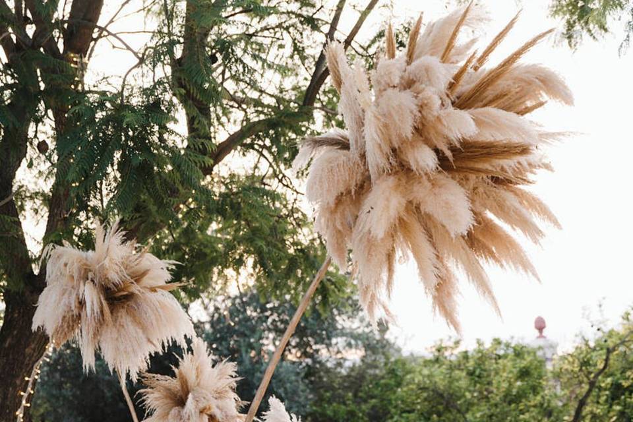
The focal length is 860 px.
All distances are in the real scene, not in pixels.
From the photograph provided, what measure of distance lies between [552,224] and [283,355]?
31.3 ft

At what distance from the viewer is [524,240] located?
7.84ft

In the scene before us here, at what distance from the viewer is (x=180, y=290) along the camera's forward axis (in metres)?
6.27

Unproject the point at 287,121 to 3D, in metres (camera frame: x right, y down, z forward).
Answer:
(-0.20, -0.61, 5.87)

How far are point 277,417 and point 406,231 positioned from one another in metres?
0.90

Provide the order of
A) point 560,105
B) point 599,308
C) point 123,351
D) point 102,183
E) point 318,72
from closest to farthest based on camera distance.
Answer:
point 560,105 → point 123,351 → point 102,183 → point 318,72 → point 599,308

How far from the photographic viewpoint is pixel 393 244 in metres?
2.37

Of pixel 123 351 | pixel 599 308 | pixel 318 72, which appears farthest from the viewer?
pixel 599 308

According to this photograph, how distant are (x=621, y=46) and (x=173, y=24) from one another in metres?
2.82

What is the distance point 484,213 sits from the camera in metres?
2.41

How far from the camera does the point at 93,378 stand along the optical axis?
11078 mm

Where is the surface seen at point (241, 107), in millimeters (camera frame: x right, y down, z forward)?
(-568, -788, 6539)

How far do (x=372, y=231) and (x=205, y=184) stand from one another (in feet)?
12.2

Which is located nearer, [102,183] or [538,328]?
[102,183]

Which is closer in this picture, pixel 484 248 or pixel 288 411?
pixel 484 248

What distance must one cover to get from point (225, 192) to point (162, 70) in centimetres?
142

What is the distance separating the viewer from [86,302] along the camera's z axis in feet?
10.3

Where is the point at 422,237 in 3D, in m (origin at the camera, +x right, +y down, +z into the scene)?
(0.29, 0.07, 2.33)

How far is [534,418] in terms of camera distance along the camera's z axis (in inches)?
374

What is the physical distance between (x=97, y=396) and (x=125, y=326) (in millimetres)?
8519

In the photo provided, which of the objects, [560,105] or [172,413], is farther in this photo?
[172,413]

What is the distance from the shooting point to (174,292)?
251 inches

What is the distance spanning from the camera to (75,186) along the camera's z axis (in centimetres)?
415
